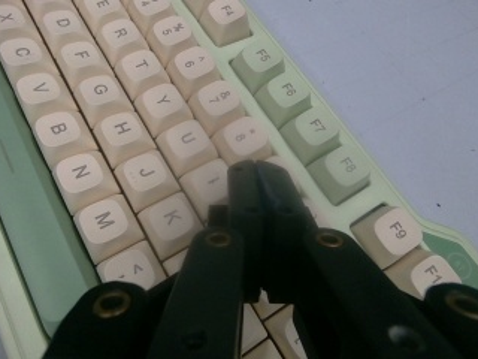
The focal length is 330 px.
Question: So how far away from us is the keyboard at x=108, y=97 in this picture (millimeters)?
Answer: The depth is 121 mm.

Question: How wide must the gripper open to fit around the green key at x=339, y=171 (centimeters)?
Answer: I'd say 1.9 cm.

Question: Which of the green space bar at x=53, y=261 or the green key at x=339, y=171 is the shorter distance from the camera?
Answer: The green space bar, I think.

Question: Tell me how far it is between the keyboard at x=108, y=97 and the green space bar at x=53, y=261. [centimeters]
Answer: roughly 6.0 cm

